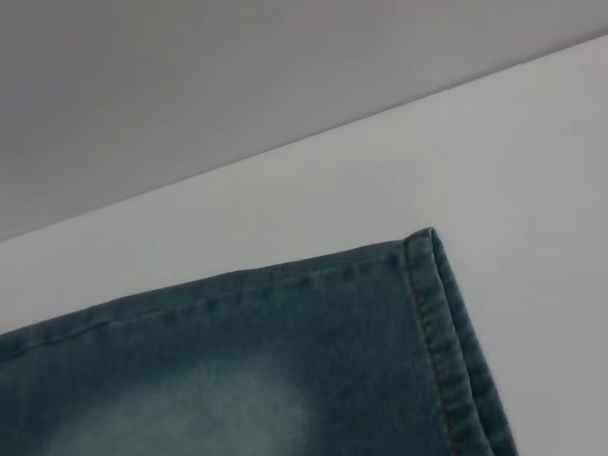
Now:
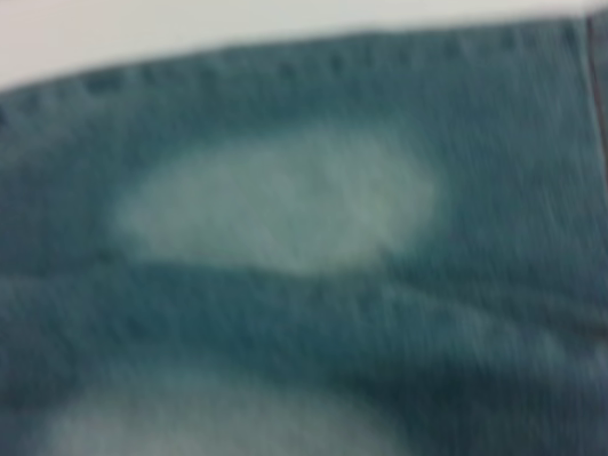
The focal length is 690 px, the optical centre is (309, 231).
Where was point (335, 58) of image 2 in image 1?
[210, 301]
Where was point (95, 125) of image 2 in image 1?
[1, 394]
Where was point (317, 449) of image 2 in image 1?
out of view
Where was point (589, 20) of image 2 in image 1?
[405, 244]
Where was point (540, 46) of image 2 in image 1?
[371, 271]
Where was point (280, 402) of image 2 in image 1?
out of view
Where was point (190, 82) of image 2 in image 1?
[85, 340]
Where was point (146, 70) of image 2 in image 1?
[46, 331]
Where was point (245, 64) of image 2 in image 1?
[133, 316]
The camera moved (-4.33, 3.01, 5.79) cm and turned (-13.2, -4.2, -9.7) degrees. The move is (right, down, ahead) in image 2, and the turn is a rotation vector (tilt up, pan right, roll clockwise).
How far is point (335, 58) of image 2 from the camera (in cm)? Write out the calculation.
Match in image 1: (210, 301)
Lens distortion: small
Corrected for the turn = (210, 301) rotated by (13.2, 4.2, 9.7) degrees = (264, 129)
Parallax in x = 264 - 335 = -71 px
Pixels from centre = 264 - 309 = -45 px
Depth = (focal length * move right - pixels from centre * move ahead) / parallax = (690 * (-4.33) - (-45) * 5.79) / (-71) = (-2987.7 - (-260.55)) / (-71) = -2727.15 / (-71) = 38.4 cm
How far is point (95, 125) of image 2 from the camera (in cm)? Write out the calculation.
Match in image 1: (1, 394)
Lens distortion: small
Corrected for the turn = (1, 394) rotated by (13.2, 4.2, 9.7) degrees = (56, 183)
Parallax in y = 183 - 125 = 58 px
Pixels from centre = 183 - 231 = -48 px
Depth = (focal length * move down - pixels from centre * move ahead) / parallax = (690 * 3.01 - (-48) * 5.79) / 58 = (2076.9 - (-277.92)) / 58 = 2354.82 / 58 = 40.6 cm
